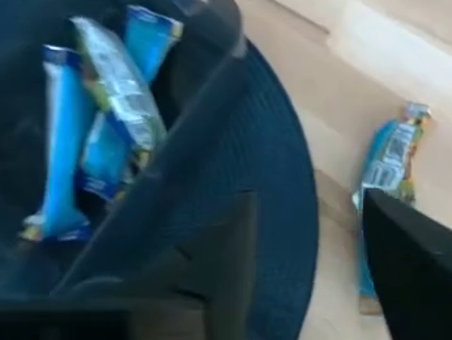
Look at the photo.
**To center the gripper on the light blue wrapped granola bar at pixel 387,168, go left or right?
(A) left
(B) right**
B

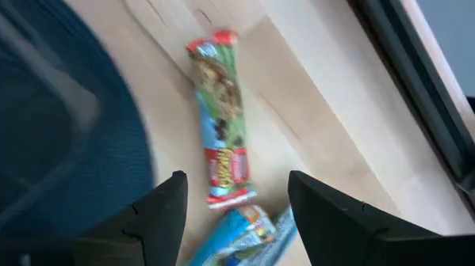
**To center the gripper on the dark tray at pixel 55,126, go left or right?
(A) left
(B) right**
A

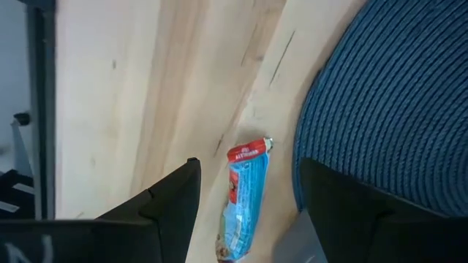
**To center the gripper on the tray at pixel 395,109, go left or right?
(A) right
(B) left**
A

